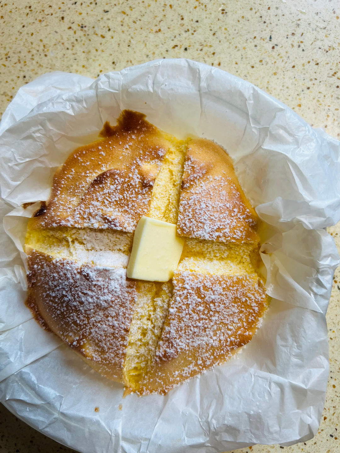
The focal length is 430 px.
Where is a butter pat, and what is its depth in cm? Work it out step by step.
Position in the image: (154, 251)
Opposite edges: (148, 280), (161, 220)
Apparent size = √((161 - 148)² + (280 - 220)²) = 61 px
Real size ≈ 3.4 cm
Distance from the camera = focal length × real size / apparent size = 430 × 3.4 / 61 = 24.0 cm
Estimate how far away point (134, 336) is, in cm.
24.8
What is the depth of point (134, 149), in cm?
25.7
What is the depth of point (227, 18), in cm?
28.3
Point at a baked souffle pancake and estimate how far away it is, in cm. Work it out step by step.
Position in the image: (148, 258)
Opposite edges: (122, 113), (168, 389)
Apparent size = √((168 - 122)² + (389 - 113)²) = 280 px
Real size ≈ 16.4 cm
Distance from the camera = focal length × real size / apparent size = 430 × 16.4 / 280 = 25.2 cm
